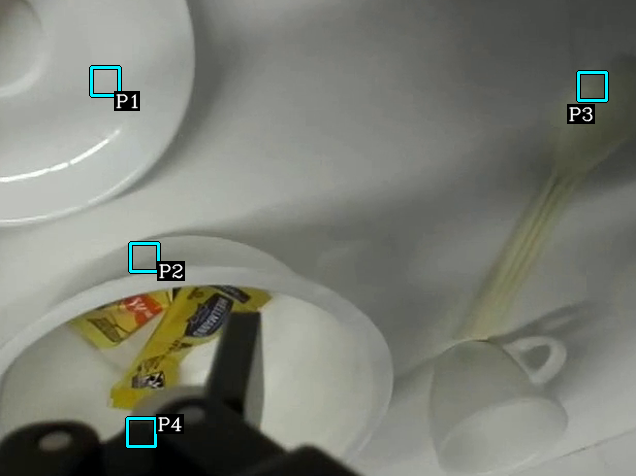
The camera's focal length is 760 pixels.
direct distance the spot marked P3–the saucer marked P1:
17.9 centimetres
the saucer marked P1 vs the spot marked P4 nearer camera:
The spot marked P4
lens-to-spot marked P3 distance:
28.8 centimetres
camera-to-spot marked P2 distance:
26.6 centimetres
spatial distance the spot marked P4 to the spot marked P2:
15.4 centimetres
